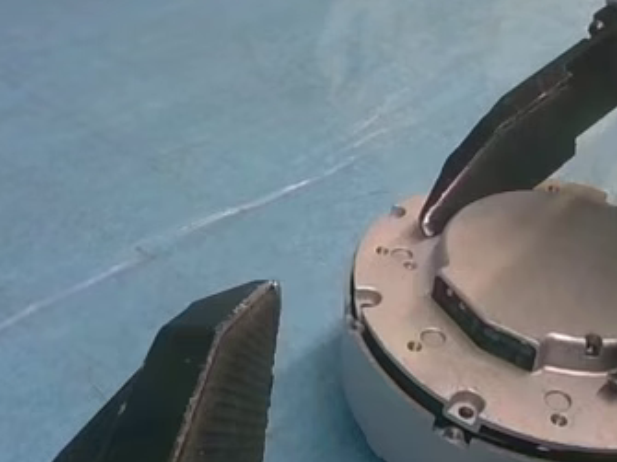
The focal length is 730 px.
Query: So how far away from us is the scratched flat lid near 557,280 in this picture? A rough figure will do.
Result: 16 cm
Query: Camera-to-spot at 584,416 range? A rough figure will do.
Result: 14 cm
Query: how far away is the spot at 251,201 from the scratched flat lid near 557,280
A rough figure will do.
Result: 13 cm
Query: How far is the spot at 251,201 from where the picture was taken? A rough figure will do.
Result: 26 cm
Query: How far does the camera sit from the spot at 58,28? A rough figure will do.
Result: 36 cm
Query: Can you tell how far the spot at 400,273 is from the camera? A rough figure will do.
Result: 17 cm
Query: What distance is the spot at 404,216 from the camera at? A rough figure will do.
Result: 19 cm
